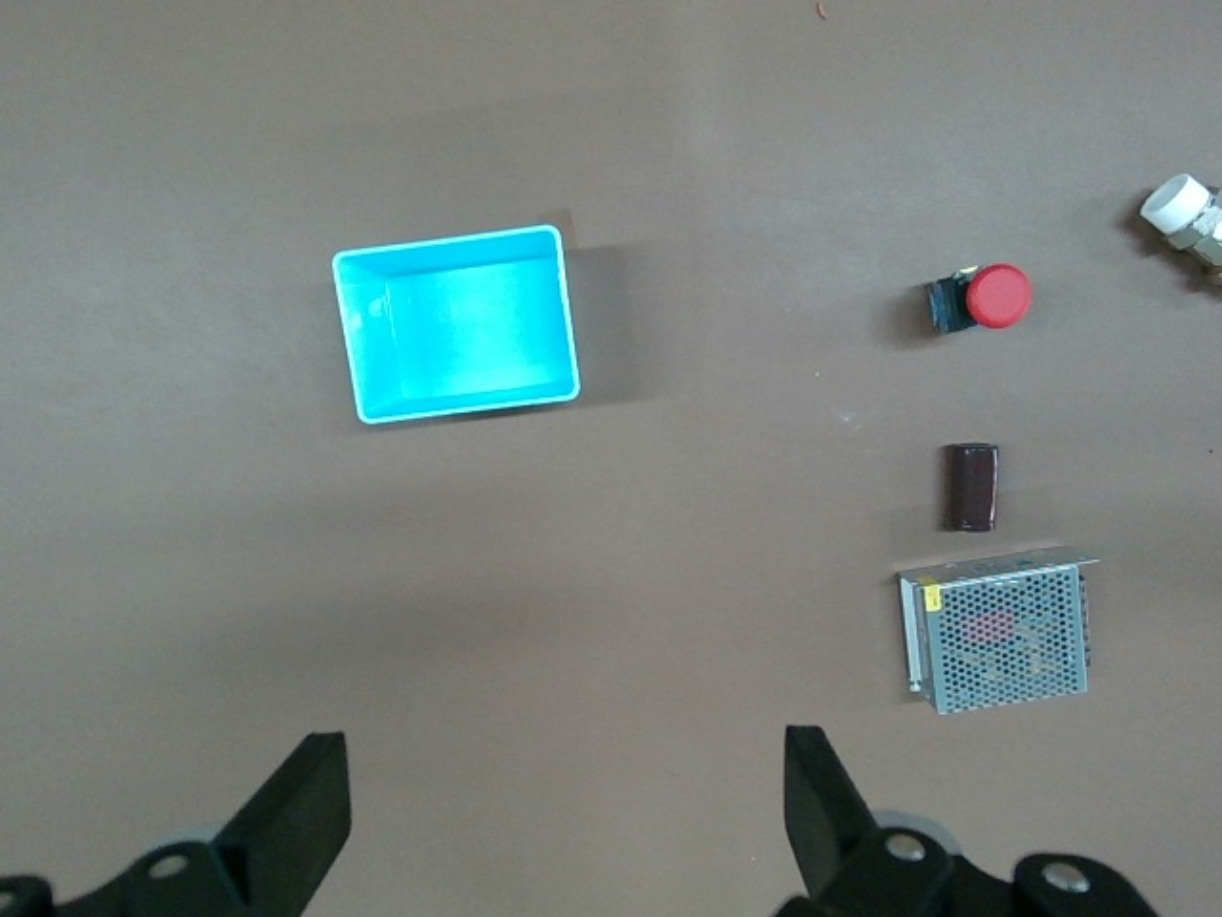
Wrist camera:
Q1. Does the round red cap measure wider than 20 mm across?
A1. yep

Q2. What's the straight distance from the blue bin near column 455, row 323 over to the round red cap near column 999, row 291, in millimeters?
A2. 361

